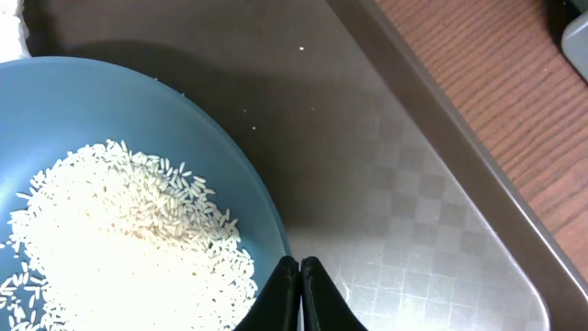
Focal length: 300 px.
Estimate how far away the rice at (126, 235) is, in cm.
16.9
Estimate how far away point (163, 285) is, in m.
0.154
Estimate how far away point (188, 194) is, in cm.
15.8
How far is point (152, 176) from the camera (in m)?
0.159
